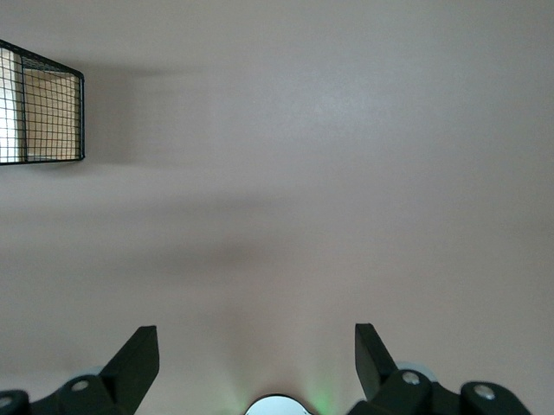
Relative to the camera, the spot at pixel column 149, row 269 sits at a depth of 26 in.
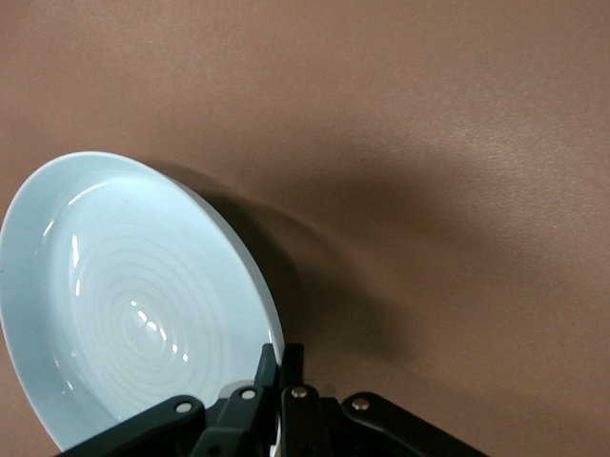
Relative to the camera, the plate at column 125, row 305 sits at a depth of 8 in.
